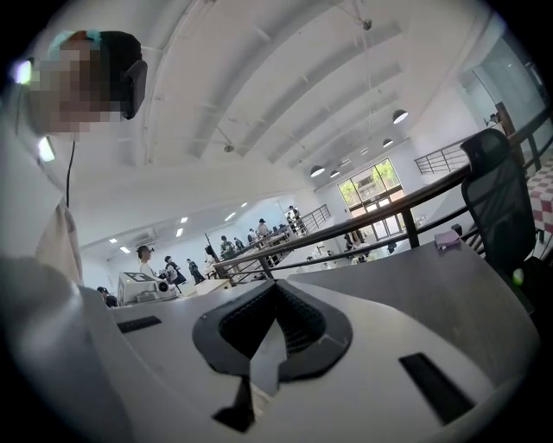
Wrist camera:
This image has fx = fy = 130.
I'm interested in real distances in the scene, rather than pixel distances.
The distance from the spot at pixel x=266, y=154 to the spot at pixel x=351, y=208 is 5.21 metres.
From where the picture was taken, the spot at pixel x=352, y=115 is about 3.59 metres away.
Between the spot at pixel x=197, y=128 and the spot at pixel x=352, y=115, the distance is 5.00 metres.
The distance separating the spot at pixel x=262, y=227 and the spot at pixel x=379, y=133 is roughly 7.13 metres.
